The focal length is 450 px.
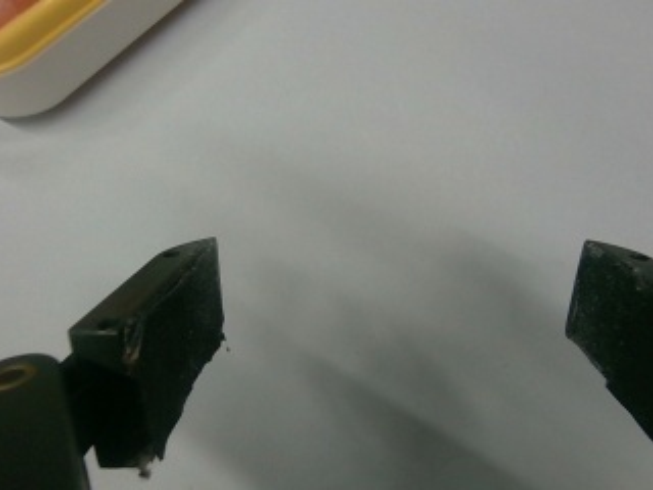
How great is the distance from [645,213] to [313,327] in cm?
12.9

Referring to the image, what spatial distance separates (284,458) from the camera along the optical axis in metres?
0.130

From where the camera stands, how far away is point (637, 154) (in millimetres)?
167

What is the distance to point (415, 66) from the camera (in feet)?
0.620

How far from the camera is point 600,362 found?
8.4cm

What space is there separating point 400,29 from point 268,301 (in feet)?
0.448

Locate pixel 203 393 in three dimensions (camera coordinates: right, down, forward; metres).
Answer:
(-0.038, 0.045, 0.138)

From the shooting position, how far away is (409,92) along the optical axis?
183 millimetres

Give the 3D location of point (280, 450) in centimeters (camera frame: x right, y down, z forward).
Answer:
(-1.3, 6.0, 13.1)

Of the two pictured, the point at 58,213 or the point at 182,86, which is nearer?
the point at 58,213

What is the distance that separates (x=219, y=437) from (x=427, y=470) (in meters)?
0.062

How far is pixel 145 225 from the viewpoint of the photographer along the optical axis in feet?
0.532

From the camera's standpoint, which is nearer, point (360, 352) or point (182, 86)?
point (360, 352)

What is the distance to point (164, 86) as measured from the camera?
0.188 metres

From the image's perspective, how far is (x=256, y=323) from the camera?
14.6 cm

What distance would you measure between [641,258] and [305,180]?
0.370 feet

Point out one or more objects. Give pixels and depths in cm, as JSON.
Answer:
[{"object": "dish", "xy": [31, 62], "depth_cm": 15.3}]

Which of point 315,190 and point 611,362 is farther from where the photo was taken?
point 315,190
